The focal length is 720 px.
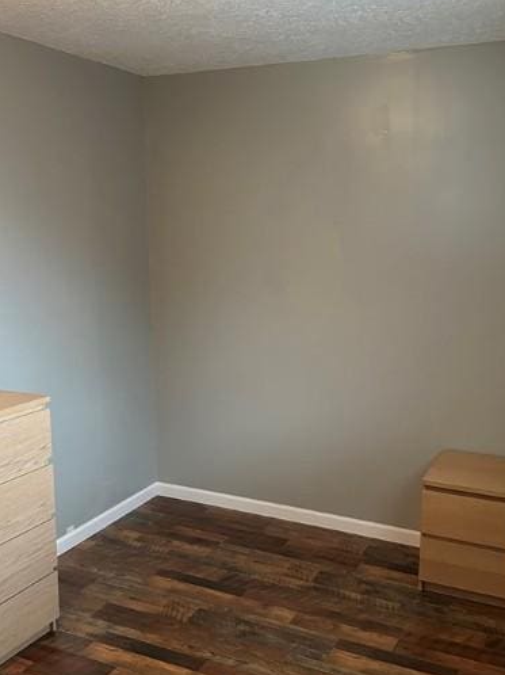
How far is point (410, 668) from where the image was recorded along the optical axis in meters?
2.52

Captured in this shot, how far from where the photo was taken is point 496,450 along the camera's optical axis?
327cm

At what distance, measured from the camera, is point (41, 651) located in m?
2.62

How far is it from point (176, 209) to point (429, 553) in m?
2.15

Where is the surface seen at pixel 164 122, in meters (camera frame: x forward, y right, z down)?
(3.84, -0.46, -1.11)

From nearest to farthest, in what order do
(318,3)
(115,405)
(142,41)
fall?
1. (318,3)
2. (142,41)
3. (115,405)

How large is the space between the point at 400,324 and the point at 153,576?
163 cm

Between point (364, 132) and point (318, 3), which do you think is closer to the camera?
point (318, 3)

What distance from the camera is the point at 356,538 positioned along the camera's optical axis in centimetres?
359

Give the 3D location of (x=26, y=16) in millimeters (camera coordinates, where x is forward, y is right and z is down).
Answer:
(2711, -830, -1168)

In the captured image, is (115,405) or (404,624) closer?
(404,624)

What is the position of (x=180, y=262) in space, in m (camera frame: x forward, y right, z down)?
(3.90, -0.39, -0.40)

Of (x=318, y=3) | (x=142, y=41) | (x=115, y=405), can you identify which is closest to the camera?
(x=318, y=3)

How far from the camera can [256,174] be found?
3.65 m

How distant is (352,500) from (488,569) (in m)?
0.86

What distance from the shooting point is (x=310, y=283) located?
3589 millimetres

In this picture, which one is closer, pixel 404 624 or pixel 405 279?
pixel 404 624

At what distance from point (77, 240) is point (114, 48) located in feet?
2.80

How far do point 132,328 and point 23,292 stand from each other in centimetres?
83

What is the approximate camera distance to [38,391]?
3225 mm

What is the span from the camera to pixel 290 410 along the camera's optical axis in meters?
3.72

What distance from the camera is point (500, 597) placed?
2.91 m

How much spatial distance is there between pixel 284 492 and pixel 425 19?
7.53ft
